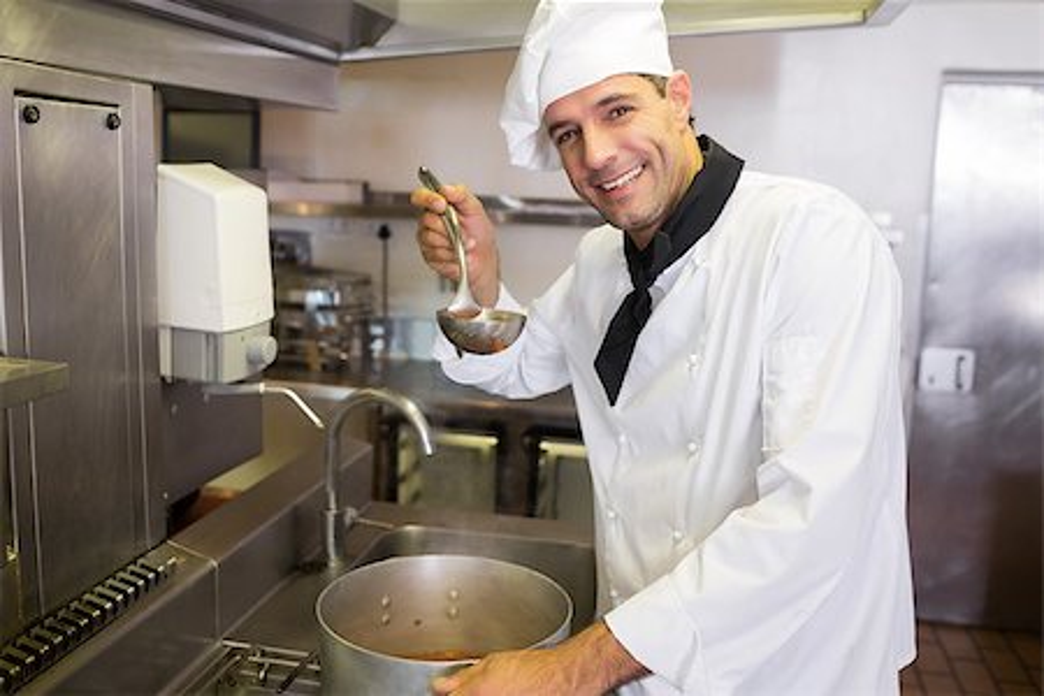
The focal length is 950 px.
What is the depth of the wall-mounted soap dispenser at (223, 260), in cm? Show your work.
Opposite edges: (212, 163), (219, 383)
Actual size: about 33.7 cm
Apparent size = sqrt((219 - 212)^2 + (383 - 163)^2) = 220 px
Depth = focal length * actual size / apparent size = 950 * 33.7 / 220 = 145.5 cm
